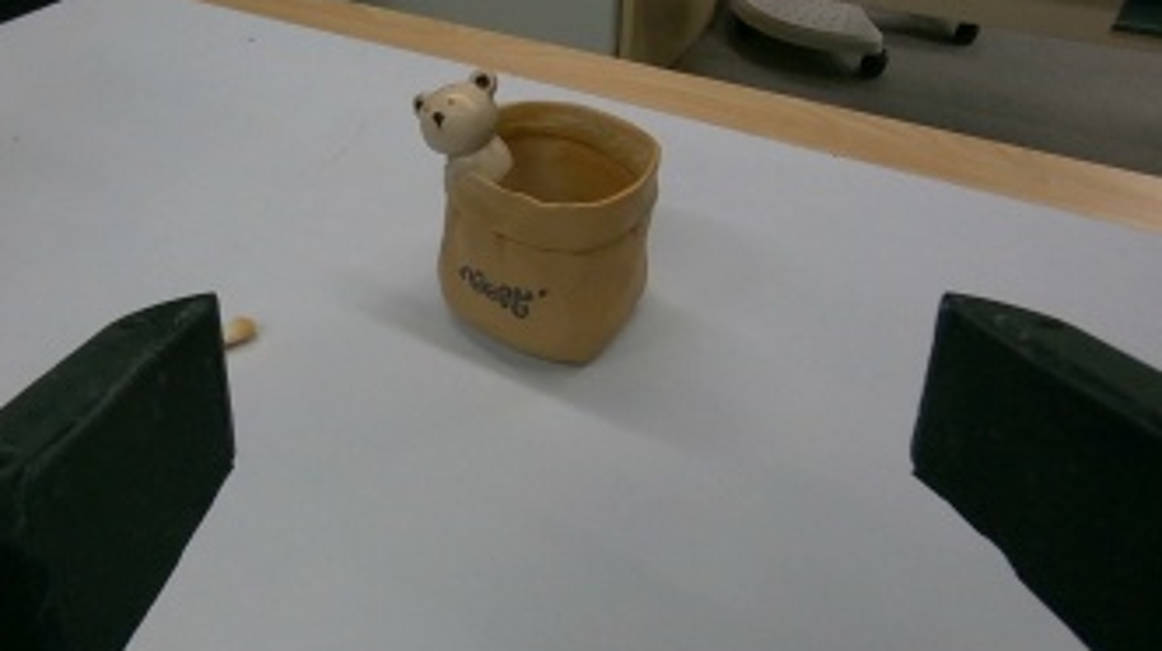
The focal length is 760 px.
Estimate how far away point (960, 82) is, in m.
1.758
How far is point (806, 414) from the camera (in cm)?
27.6
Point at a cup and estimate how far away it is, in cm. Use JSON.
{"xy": [551, 236], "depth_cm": 25.6}
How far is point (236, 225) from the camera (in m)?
0.376
